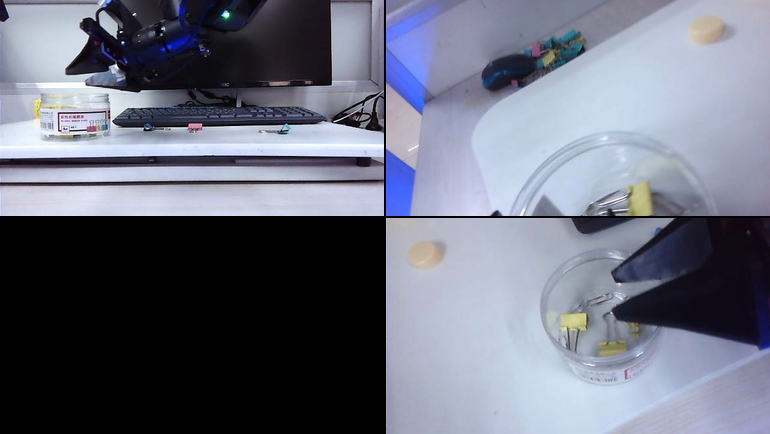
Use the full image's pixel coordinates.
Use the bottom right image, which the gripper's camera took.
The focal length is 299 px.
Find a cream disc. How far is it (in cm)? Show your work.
Location: (424, 254)
Opposite edges: (414, 265), (435, 244)
Size in pixels = √((435 − 414)² + (265 − 244)²) = 30 px
Physical size ≈ 3.3 cm
Distance = focal length × physical size / size in pixels = 299 × 3.3 / 30 = 32.9 cm
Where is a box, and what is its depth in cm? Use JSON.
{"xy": [550, 296], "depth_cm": 24.5}
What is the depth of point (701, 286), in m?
0.16
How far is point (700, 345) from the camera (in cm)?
27.9
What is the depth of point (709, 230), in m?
0.19
